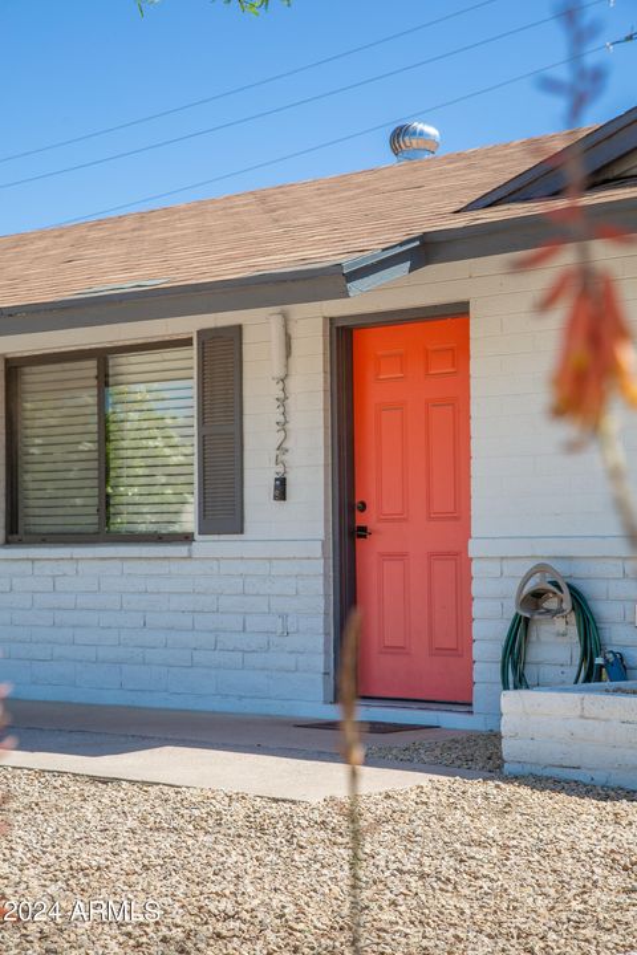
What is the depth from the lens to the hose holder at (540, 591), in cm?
714.1
